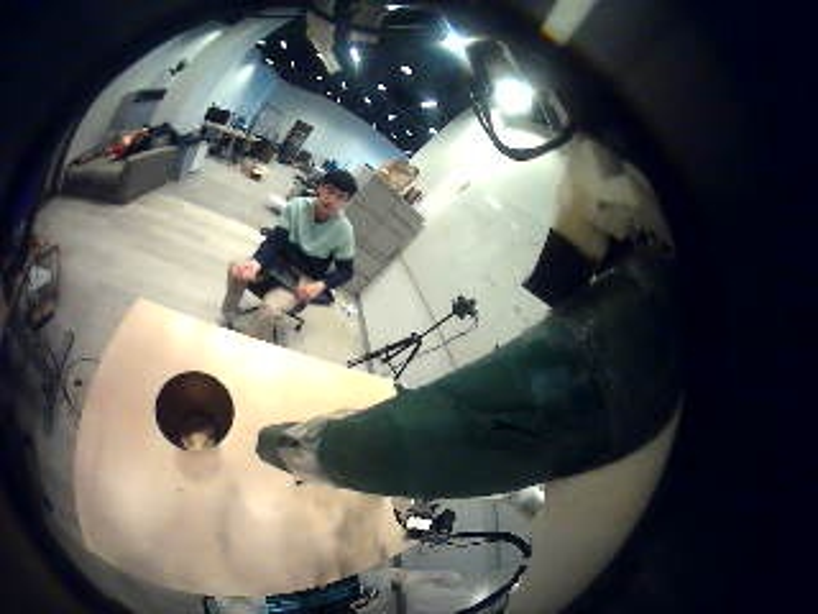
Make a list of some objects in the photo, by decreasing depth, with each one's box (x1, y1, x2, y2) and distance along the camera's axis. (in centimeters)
1. gray cabinet: [345, 171, 424, 294]; 184.3 cm
2. black tripod: [348, 297, 478, 379]; 87.6 cm

